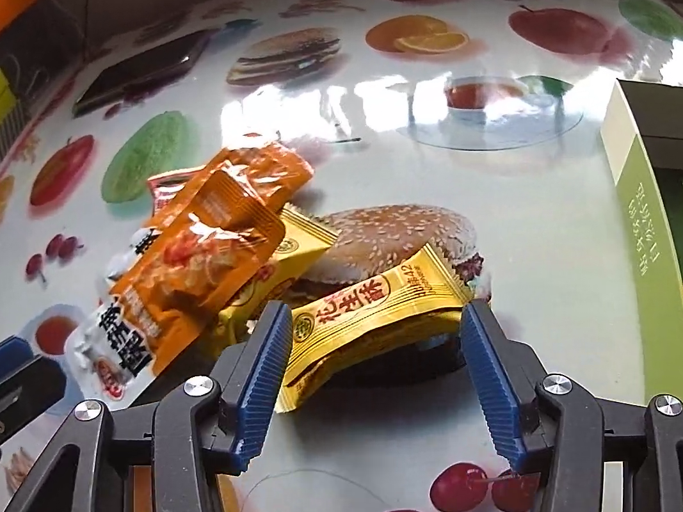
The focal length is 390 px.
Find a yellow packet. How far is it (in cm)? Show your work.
Location: (423, 283)
Edges: (343, 289), (376, 354)
Apparent span = √((376 − 343)² + (354 − 289)²) = 73 px
Real span ≈ 2.5 cm
Depth = focal length × real span ÷ apparent span = 390 × 2.5 ÷ 73 = 13.4 cm
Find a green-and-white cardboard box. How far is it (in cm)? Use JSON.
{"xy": [664, 127], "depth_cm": 16.2}
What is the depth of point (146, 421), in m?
0.067
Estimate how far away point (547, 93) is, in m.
0.213
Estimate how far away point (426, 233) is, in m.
0.169
